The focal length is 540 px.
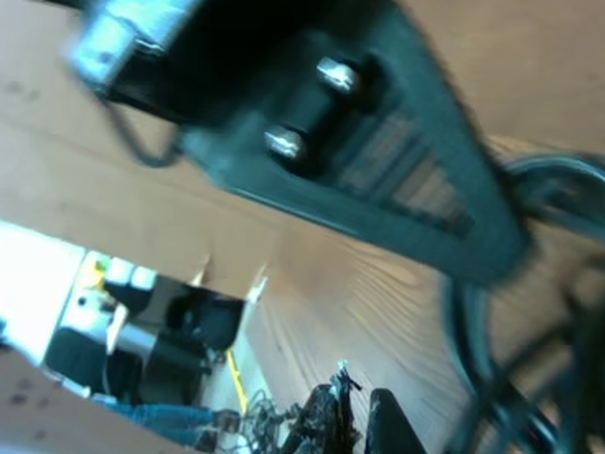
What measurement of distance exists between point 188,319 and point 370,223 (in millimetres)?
3654

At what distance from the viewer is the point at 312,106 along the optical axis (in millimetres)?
132

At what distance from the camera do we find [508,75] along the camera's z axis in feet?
1.68

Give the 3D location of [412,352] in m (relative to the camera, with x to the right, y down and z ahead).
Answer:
(0.108, 0.121, 0.513)

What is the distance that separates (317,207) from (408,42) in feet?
0.15

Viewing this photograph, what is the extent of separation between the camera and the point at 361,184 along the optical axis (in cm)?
13.4

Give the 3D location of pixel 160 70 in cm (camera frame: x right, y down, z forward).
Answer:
(-3.1, -3.5, 12.4)

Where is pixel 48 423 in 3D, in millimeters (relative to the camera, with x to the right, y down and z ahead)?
(-142, 111, 321)

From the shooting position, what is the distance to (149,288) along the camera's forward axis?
4.862 feet

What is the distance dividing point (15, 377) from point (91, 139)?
0.61m

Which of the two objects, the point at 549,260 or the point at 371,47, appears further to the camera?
the point at 549,260

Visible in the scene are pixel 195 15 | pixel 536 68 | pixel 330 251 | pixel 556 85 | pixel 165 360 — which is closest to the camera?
pixel 195 15

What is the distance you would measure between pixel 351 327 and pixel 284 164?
20.60 inches

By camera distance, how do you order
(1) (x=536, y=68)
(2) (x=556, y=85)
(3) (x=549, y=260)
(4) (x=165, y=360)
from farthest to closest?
(4) (x=165, y=360)
(1) (x=536, y=68)
(2) (x=556, y=85)
(3) (x=549, y=260)

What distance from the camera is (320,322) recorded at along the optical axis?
721 mm

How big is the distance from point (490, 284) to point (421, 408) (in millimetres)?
384

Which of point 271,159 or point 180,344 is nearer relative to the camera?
point 271,159

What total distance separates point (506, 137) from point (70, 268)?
11.820 feet

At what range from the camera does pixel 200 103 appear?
0.14 meters

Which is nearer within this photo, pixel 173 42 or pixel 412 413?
pixel 173 42

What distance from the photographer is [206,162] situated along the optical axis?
0.14 meters

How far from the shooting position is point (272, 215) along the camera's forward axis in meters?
0.97

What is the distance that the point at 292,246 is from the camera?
0.91 metres
